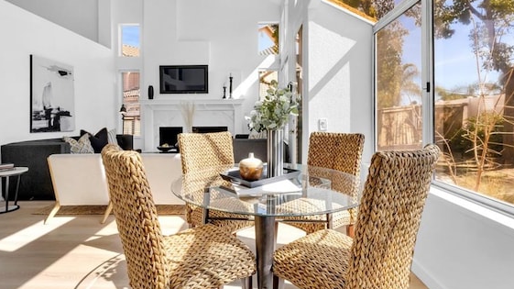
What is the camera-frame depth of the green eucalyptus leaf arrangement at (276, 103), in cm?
173.1
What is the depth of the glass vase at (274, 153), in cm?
180.0
